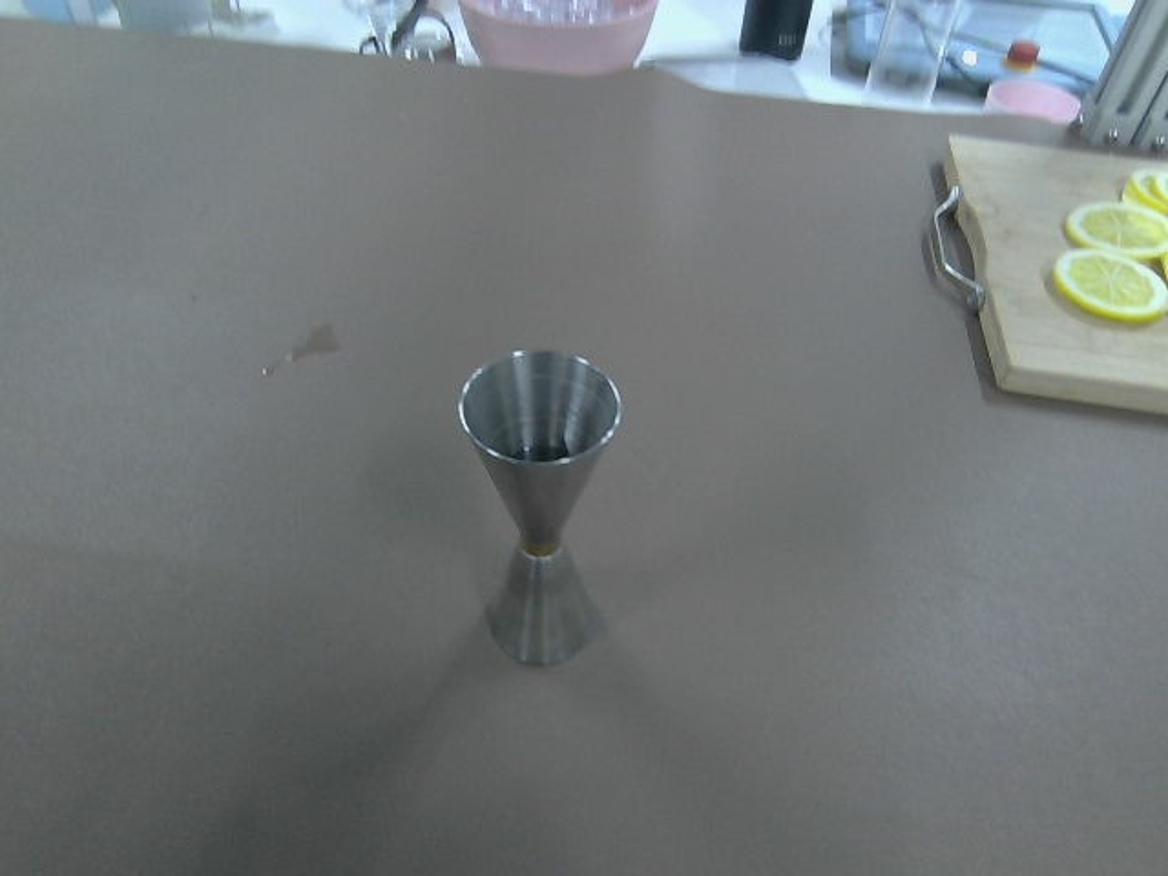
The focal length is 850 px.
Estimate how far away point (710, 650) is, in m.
0.318
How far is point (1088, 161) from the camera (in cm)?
63.4
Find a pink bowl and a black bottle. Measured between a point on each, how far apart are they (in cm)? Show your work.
Pink bowl: at (508, 41), depth ≈ 87.2 cm
Black bottle: at (785, 41), depth ≈ 89.6 cm
Difference in the image plane ≈ 29.1 cm
Depth difference = 89.6 - 87.2 = 2.4 cm
Total distance = √(difference in the image plane² + depth difference²) = √(29.1² + 2.4²) = 29.2 cm
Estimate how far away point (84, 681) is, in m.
0.292
